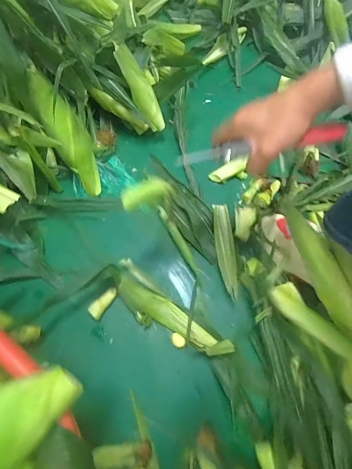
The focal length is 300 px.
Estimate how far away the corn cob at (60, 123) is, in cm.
55.6
